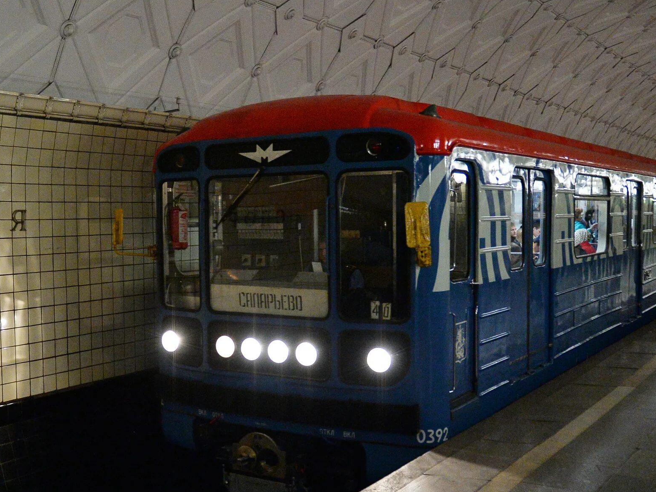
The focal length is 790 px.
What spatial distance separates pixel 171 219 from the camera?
5.72m

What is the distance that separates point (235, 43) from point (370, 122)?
489cm

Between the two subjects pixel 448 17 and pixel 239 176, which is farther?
pixel 448 17

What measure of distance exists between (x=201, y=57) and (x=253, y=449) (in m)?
5.22

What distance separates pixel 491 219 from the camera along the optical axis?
234 inches

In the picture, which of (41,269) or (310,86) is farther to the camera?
(310,86)

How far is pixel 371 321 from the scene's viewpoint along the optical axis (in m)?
5.11

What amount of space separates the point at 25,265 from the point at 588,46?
1521 centimetres

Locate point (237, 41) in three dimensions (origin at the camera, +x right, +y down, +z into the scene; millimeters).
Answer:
(-1102, -2453, 9483)

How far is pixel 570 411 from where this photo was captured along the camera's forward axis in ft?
22.2

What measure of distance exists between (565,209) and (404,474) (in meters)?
3.58

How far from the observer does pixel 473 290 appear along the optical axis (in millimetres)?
5608

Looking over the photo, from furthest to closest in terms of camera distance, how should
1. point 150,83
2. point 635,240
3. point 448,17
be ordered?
point 448,17, point 635,240, point 150,83

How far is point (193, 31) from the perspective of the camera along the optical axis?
8.69 meters

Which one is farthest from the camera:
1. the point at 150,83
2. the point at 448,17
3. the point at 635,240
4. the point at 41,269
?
the point at 448,17

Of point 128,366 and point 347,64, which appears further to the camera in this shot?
point 347,64

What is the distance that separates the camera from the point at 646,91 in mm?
25231

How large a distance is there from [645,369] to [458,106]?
8554 millimetres

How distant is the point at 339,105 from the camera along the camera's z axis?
527 centimetres

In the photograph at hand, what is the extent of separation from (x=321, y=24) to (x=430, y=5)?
256 centimetres

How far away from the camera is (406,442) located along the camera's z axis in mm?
5098

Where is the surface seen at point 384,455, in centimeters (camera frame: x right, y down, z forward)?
(36, 136, 514)

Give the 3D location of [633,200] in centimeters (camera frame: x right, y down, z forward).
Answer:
(372, -54, 1042)
